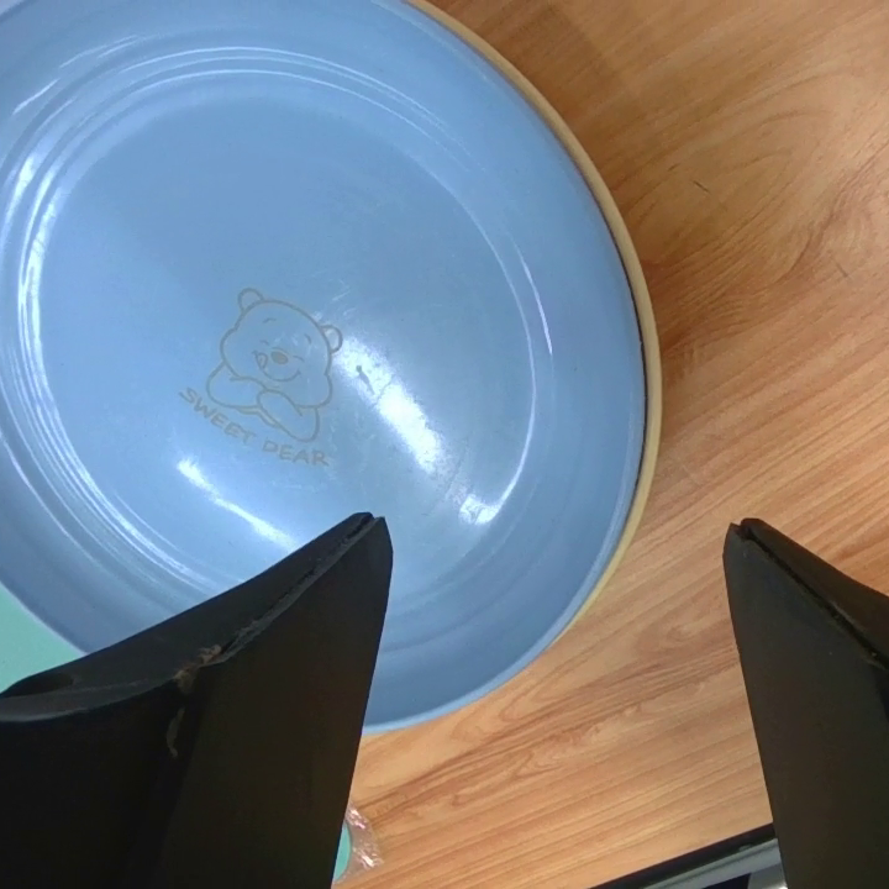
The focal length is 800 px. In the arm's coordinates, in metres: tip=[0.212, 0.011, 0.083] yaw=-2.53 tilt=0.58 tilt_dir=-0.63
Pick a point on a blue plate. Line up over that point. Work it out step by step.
Blue plate: pixel (256, 353)
Spot straight below the gripper: (595, 446)
Error right in the picture ≈ -0.094 m
Error up in the picture ≈ 0.017 m
Picture right, in the arm's axes = (cos(yaw), sin(yaw)) = (cos(-2.53), sin(-2.53)) = (-0.819, -0.574)
Picture up, in the arm's axes = (-sin(yaw), cos(yaw)) = (0.574, -0.819)
Move = error right × picture right + error up × picture up = -0.094 × (-0.819, -0.574) + 0.017 × (0.574, -0.819) = (0.087, 0.040) m
New position = tip + move = (0.212, 0.011) + (0.087, 0.040) = (0.299, 0.051) m
Length of the move = √(0.087² + 0.040²) = 0.096 m
Lined up already (within 0.02 m)? 0.096 ≥ 0.02, so no
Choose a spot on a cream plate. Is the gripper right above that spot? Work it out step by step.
Cream plate: pixel (652, 398)
Spot straight below the gripper: (595, 446)
Error right in the picture ≈ 0.015 m
Error up in the picture ≈ 0.014 m
Picture right, in the arm's axes = (cos(yaw), sin(yaw)) = (cos(-2.53), sin(-2.53)) = (-0.819, -0.574)
Picture up, in the arm's axes = (-sin(yaw), cos(yaw)) = (0.574, -0.819)
Move = error right × picture right + error up × picture up = 0.015 × (-0.819, -0.574) + 0.014 × (0.574, -0.819) = (-0.004, -0.020) m
New position = tip + move = (0.212, 0.011) + (-0.004, -0.020) = (0.208, -0.009) m
Length of the move = √((-0.004)² + (-0.020)²) = 0.02040 m
Lined up (within 0.02 m)? 0.02040 ≥ 0.02, so no
